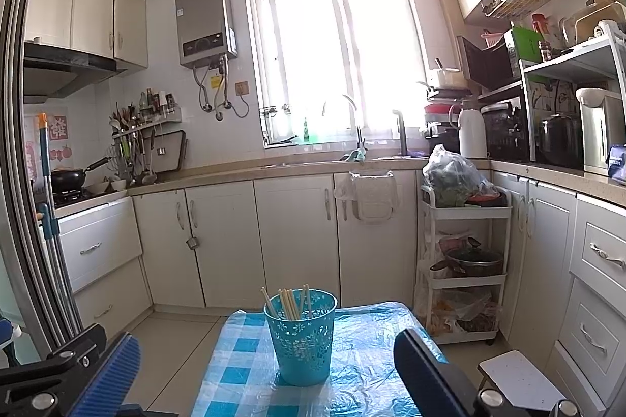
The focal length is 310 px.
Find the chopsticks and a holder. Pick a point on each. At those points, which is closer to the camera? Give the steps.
Chopsticks: pixel (291, 303), depth ≈ 60.7 cm
Holder: pixel (303, 338), depth ≈ 51.8 cm
Compare the depths: 51.8 < 60.7
Answer: holder
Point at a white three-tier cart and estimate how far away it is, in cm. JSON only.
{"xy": [467, 280], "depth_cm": 103.5}
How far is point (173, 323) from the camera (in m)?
1.690
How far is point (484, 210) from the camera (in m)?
0.938
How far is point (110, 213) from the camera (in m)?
1.429
